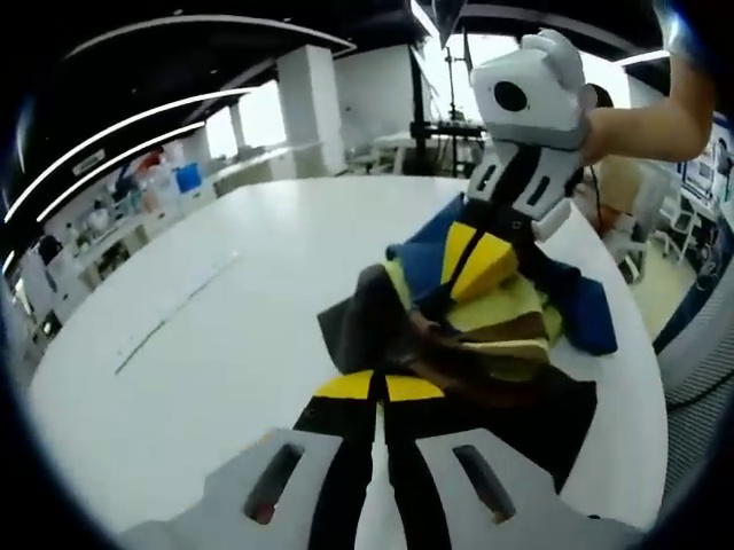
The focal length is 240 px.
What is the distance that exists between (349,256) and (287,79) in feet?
15.184

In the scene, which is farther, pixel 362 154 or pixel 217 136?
pixel 217 136

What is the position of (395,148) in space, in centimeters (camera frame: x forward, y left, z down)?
(220.5, -18.0, -120.6)

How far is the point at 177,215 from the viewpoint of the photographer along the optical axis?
5.055ft

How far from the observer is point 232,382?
0.165 m

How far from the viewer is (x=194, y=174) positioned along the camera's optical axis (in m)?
1.740

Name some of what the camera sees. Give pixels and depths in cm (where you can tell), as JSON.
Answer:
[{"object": "bunched garment", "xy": [494, 314], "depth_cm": 14.0}, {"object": "tabletop", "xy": [231, 344], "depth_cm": 20.1}, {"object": "dark template", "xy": [562, 418]}]

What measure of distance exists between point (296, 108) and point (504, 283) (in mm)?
4552

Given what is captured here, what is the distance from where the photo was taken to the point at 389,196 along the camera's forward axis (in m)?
0.494

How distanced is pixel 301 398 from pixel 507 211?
19.5 centimetres

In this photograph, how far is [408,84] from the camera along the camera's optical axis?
3465 mm

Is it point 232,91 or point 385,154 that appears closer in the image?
point 385,154

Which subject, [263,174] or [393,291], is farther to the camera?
[263,174]

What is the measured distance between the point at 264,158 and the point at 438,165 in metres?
1.994

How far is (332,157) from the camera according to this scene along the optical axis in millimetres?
3769

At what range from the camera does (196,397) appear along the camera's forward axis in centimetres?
14.9

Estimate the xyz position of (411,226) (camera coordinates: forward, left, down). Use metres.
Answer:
(0.363, -0.052, -0.066)

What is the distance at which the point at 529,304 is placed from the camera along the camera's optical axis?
136 millimetres
